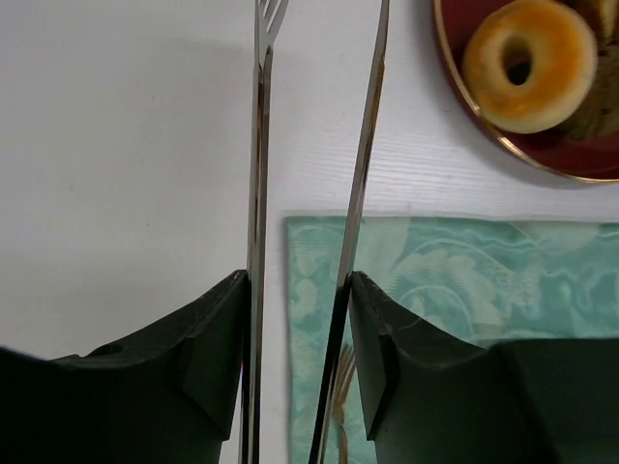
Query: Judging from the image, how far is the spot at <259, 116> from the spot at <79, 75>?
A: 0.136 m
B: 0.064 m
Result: A: 0.136 m
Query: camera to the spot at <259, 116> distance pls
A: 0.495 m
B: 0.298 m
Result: B: 0.298 m
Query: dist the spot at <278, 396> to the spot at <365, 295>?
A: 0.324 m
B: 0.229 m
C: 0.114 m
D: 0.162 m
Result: B: 0.229 m
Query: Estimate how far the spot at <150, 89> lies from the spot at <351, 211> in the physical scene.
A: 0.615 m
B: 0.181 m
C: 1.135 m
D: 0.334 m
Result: B: 0.181 m
